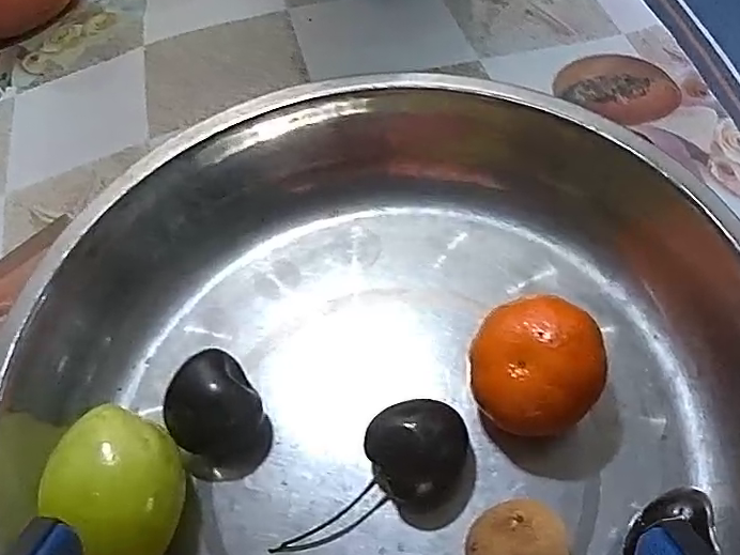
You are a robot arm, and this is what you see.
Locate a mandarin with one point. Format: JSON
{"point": [536, 361]}
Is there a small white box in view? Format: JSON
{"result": false}
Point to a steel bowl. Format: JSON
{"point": [410, 95]}
